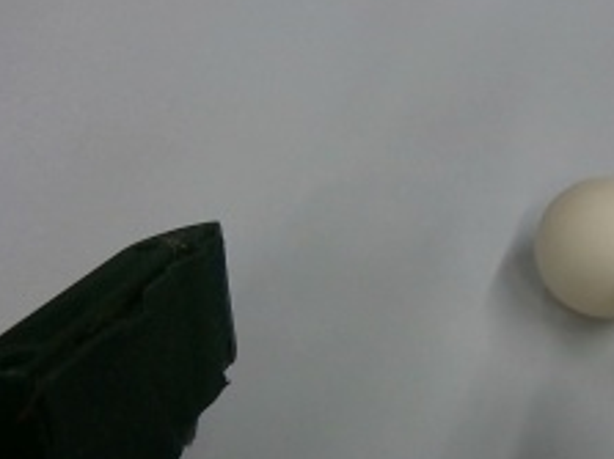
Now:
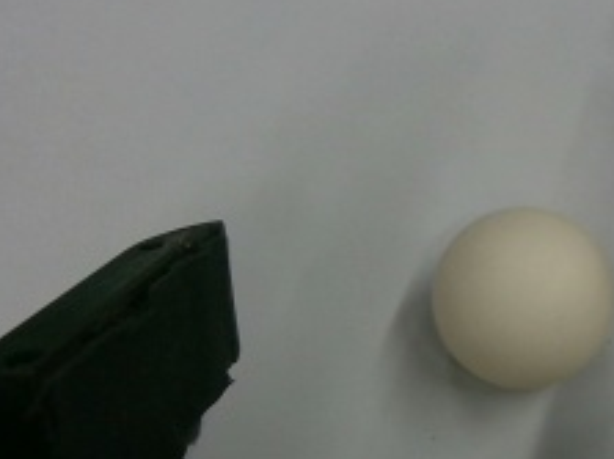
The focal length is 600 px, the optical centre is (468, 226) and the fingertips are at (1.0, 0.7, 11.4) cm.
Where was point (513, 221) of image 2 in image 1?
[599, 187]
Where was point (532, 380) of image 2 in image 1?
[612, 313]
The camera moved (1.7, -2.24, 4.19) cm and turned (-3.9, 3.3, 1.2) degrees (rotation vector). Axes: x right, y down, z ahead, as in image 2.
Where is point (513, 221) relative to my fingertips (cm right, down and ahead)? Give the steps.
Same point in image 1: (599, 187)
Lens distortion: small
Without the rotation = (599, 187) rotated by (3.9, -3.3, -1.2) degrees = (563, 144)
Disparity in y = 144 - 221 = -77 px
Pixels from centre = 144 - 226 = -82 px
Depth = (focal length * move down - pixels from centre * move ahead) / disparity = (600 * (-2.24) - (-82) * 4.19) / (-77) = (-1344 - (-343.58)) / (-77) = -1000.42 / (-77) = 13.0 cm
Right of the camera = (x - centre x) * depth / focal length = (513 - 468) * 13.0 / 600 = 1.0 cm
Down from the camera = (y - centre y) * depth / focal length = (221 - 226) * 13.0 / 600 = -0.1 cm
Offset = (right, down, depth) - fingertips = (1.0, -0.1, 13.0) - (1.0, 0.7, 11.4) = (0.0, -0.8, 1.6) cm
Between the fingers? no
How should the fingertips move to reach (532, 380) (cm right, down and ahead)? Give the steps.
Same point in image 1: (612, 313)
Lens distortion: small
Without the rotation = (612, 313) rotated by (3.9, -3.3, -1.2) degrees = (576, 268)
Disparity in y = 268 - 380 = -112 px
Pixels from centre = 268 - 226 = 42 px
Depth = (focal length * move down - pixels from centre * move ahead) / disparity = (600 * (-2.24) - 42 * 4.19) / (-112) = (-1344 - 175.98) / (-112) = -1519.98 / (-112) = 13.6 cm
Right of the camera = (x - centre x) * depth / focal length = (532 - 468) * 13.6 / 600 = 1.5 cm
Down from the camera = (y - centre y) * depth / focal length = (380 - 226) * 13.6 / 600 = 3.5 cm
Offset = (right, down, depth) - fingertips = (1.5, 3.5, 13.6) - (1.0, 0.7, 11.4) = (0.5, 2.8, 2.2) cm
Between the fingers? no
